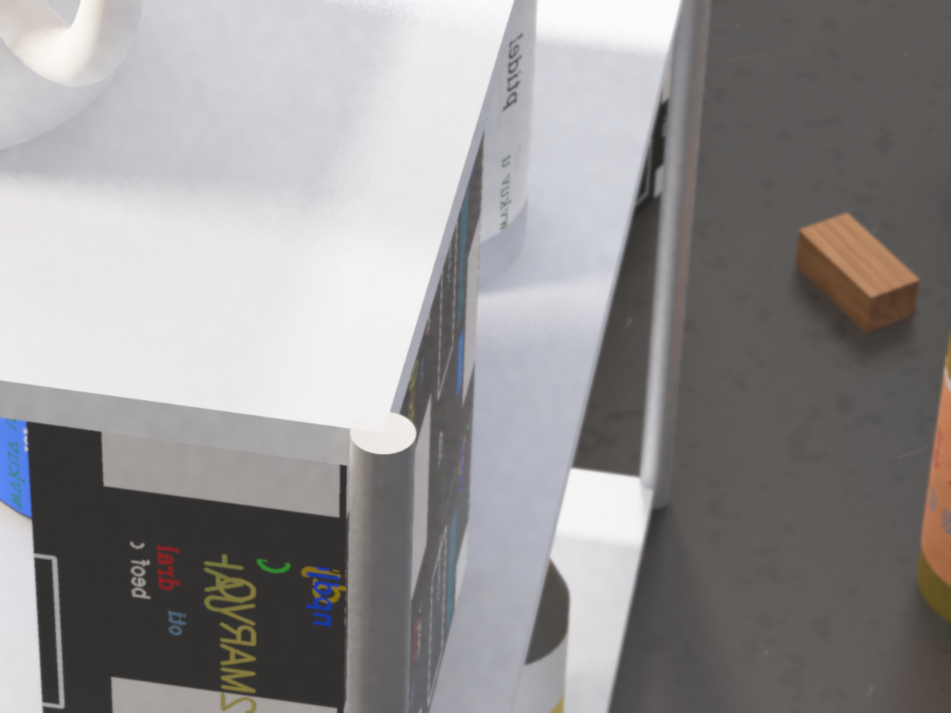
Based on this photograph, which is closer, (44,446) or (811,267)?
(44,446)

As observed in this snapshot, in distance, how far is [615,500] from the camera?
4.173 feet

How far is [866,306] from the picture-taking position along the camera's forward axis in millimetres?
1353

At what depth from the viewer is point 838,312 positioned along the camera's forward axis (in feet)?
4.483

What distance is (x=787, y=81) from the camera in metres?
1.477

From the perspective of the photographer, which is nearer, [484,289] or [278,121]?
[278,121]

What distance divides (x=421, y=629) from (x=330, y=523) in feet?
0.472

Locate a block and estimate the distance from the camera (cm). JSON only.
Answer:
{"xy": [857, 272], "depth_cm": 135.9}

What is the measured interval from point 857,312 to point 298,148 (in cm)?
71.6

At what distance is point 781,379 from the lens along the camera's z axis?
4.385ft

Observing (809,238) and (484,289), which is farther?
(809,238)

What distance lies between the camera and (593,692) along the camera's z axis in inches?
47.27

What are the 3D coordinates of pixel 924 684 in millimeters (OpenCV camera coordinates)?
(143, 104, 1220)

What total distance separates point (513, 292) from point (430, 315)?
0.216 meters

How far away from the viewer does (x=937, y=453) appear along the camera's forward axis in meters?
1.218

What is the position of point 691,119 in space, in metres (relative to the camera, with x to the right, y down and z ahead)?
(0.067, -0.073, 1.181)

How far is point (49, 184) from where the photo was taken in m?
0.654

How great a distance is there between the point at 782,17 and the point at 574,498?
12.33 inches
